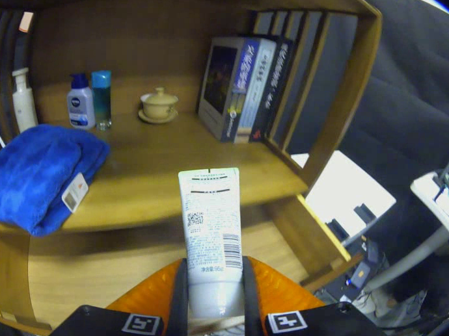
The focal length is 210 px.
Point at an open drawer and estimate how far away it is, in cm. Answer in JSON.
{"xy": [99, 263], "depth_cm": 31.7}
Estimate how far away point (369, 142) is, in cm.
92.7
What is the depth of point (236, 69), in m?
0.339
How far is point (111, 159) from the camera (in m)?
0.347
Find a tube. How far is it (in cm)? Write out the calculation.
Position in the image: (211, 227)
Edges: (186, 248), (241, 244)
Size in the image = √((241 - 186)² + (248 - 244)²) = 55 px
Real size ≈ 3.5 cm
Depth = focal length × real size / size in the image = 210 × 3.5 / 55 = 13.4 cm
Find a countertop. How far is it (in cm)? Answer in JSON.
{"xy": [158, 169], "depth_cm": 34.8}
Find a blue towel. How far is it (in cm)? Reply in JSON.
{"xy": [38, 175], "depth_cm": 19.7}
